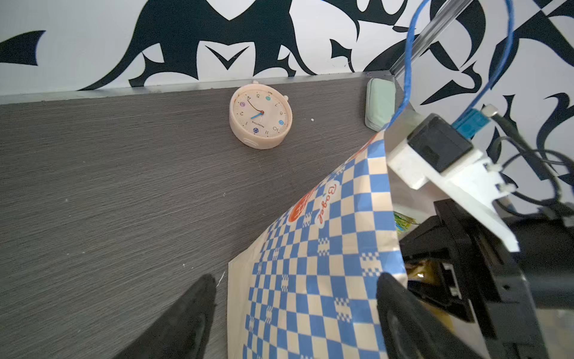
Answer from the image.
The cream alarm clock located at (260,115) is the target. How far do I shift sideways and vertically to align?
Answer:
Left 0.062 m, up 0.004 m.
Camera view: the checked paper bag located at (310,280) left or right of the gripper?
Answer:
Right.
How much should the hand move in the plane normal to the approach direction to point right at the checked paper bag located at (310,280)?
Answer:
Right 0.014 m, down 0.056 m.
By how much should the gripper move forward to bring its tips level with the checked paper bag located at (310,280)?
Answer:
0.045 m.
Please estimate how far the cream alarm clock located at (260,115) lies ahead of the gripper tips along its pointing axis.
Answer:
0.342 m.
